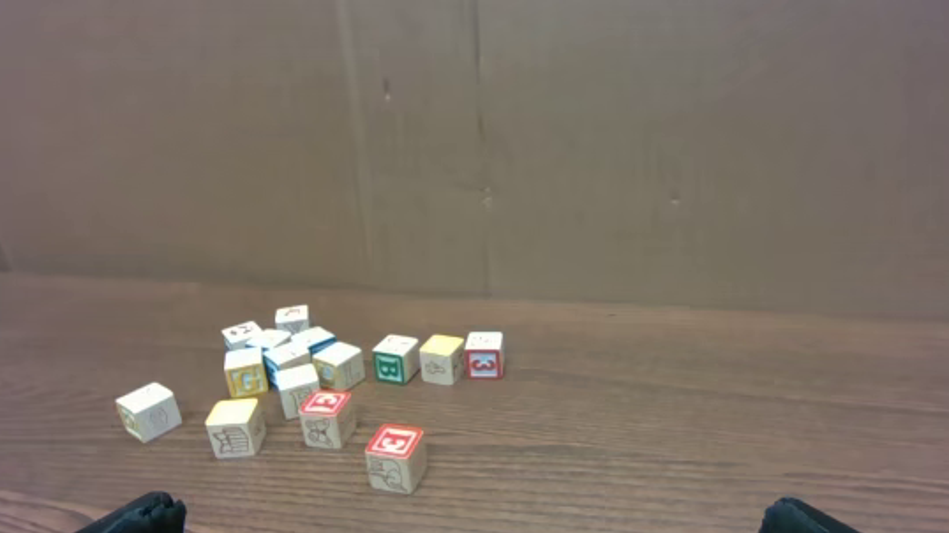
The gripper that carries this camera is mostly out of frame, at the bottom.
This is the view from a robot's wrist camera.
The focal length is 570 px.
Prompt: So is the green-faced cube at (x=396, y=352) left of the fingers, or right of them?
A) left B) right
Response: A

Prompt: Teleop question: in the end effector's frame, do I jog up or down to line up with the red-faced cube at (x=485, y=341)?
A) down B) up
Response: A

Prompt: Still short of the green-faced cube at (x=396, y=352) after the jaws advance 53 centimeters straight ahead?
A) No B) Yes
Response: A

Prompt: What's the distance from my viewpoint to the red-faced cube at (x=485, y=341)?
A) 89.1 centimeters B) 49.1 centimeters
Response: B

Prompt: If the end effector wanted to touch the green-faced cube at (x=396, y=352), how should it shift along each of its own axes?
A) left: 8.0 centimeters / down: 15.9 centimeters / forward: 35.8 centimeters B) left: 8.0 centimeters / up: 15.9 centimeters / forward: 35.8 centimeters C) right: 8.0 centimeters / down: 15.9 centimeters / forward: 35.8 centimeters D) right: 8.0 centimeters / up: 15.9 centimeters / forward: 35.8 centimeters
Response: A

